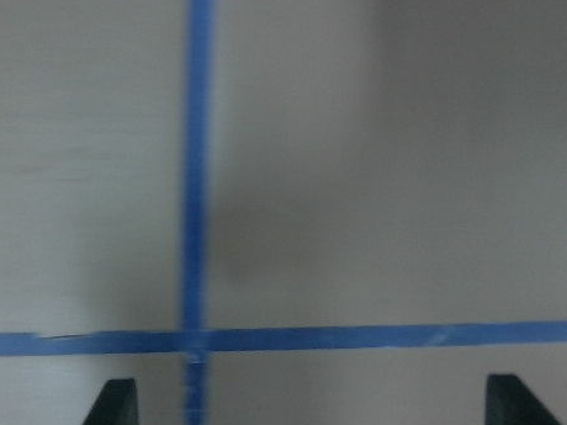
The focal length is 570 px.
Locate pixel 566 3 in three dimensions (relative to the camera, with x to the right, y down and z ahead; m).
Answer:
(0.111, -0.082, 0.224)

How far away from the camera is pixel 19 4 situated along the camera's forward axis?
20.5 centimetres

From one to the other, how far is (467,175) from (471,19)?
0.061 meters

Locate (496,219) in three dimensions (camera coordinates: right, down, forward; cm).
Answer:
(8.7, 0.3, 23.8)

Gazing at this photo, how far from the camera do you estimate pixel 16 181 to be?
0.217 m

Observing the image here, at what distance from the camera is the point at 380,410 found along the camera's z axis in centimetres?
24.9

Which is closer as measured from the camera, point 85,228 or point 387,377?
point 85,228

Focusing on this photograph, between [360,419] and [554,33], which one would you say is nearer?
[554,33]

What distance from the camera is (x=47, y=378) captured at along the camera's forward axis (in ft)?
0.761

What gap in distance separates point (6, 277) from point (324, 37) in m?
0.156

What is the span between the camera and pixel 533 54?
227mm

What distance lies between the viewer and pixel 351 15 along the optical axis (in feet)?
0.711

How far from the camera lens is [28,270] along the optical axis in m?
0.223

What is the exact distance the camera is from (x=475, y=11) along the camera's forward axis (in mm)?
221

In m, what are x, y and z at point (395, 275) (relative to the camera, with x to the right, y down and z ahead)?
(0.046, 0.026, 0.238)

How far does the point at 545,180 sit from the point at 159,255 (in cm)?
15.9

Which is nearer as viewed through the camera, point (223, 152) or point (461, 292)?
point (223, 152)

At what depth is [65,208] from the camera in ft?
0.723

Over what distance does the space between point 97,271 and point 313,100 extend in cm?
10.9

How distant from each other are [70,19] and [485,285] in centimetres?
19.6

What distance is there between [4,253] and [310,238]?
0.395ft
